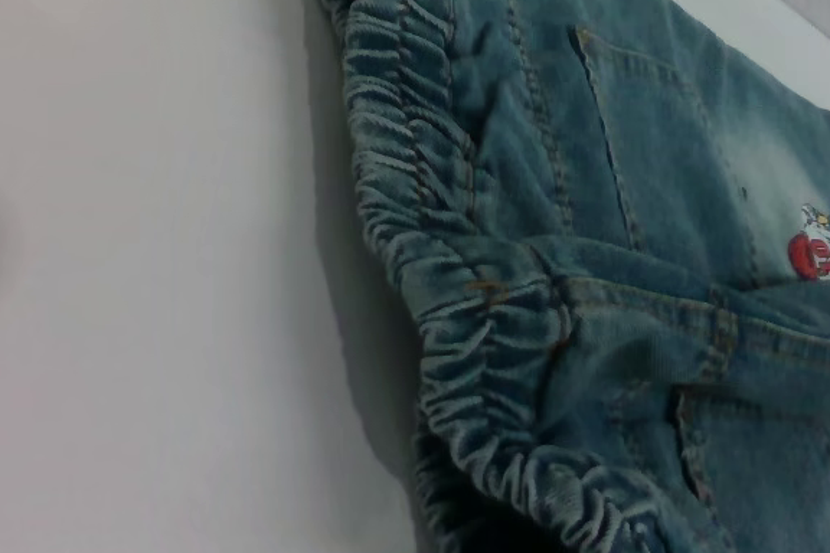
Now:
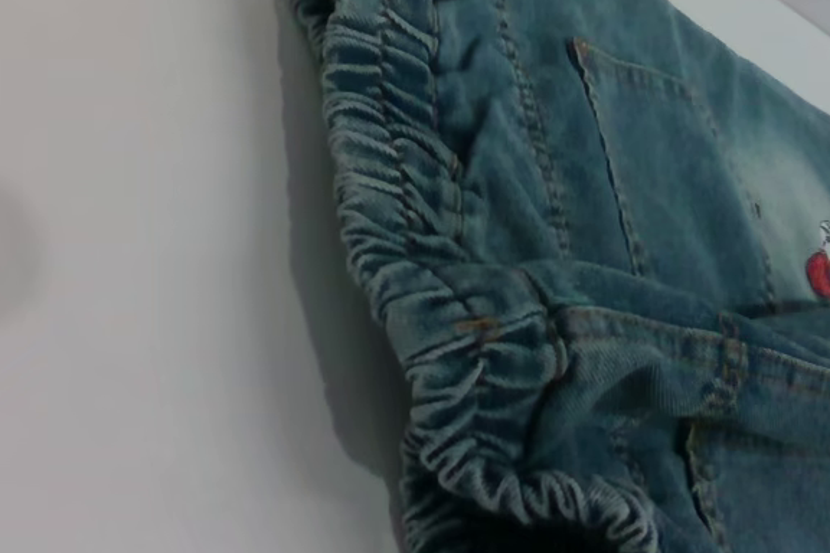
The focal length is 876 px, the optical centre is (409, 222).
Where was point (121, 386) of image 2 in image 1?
[184, 273]
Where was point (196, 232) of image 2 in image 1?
[246, 149]
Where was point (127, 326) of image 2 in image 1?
[189, 223]
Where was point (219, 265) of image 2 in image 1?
[265, 180]
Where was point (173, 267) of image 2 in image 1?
[227, 177]
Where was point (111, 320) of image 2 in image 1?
[175, 217]
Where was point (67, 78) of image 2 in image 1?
[135, 5]
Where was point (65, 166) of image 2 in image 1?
[135, 81]
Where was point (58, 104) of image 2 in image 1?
[129, 27]
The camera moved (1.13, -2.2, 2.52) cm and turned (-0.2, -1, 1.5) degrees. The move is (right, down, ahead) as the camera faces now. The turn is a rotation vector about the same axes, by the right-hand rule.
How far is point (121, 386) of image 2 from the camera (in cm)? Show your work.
In image 1: (184, 273)
Lens distortion: small
With the camera's turn undone = (184, 273) rotated by (0.2, 1, -1.5) degrees = (202, 275)
Disparity in y = 275 - 386 = -111 px
Pixels from centre = 275 - 222 = 53 px
Depth = (focal length * move down - pixels from centre * move ahead) / disparity = (876 * (-2.2) - 53 * 2.52) / (-111) = (-1927.2 - 133.56) / (-111) = -2060.76 / (-111) = 18.6 cm
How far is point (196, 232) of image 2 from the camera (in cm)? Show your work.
In image 1: (246, 149)
Lens distortion: small
With the camera's turn undone = (246, 149) rotated by (0.2, 1, -1.5) degrees = (260, 150)
Disparity in y = 150 - 232 = -82 px
Pixels from centre = 150 - 222 = -72 px
Depth = (focal length * move down - pixels from centre * move ahead) / disparity = (876 * (-2.2) - (-72) * 2.52) / (-82) = (-1927.2 - (-181.44)) / (-82) = -1745.76 / (-82) = 21.3 cm
